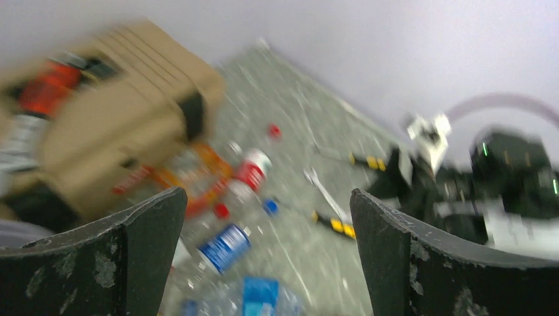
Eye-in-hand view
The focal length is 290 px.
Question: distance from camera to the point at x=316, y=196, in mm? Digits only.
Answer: 663

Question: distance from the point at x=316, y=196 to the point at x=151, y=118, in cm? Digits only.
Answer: 38.9

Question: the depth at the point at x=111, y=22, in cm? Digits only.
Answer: 53.0

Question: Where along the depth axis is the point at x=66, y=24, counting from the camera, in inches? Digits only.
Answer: 18.7

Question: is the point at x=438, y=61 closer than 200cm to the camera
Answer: Yes.

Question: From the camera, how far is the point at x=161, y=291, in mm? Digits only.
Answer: 120

